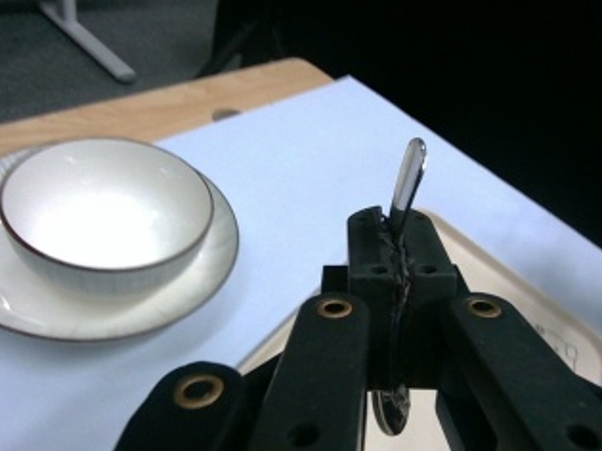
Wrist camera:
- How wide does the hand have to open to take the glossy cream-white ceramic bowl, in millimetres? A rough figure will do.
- 114 mm
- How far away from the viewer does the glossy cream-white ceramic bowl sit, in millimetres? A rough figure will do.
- 283 mm
